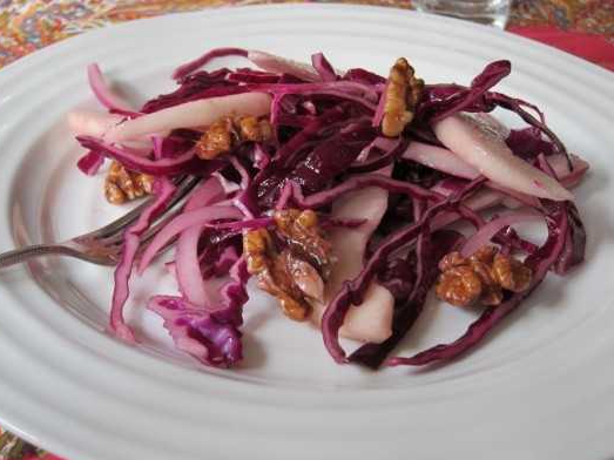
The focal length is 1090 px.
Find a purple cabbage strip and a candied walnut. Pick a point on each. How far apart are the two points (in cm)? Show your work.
Purple cabbage strip: pixel (539, 264), depth ≈ 33.1 cm
Candied walnut: pixel (290, 262), depth ≈ 32.2 cm
Gap in the image plane ≈ 7.6 cm
Depth gap = 33.1 − 32.2 = 0.9 cm
Distance = √(gap in the image plane² + depth gap²) = √(7.6² + 0.9²) = 7.7 cm
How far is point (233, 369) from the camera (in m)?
0.309
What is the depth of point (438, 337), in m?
0.320
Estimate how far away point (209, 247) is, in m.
0.345
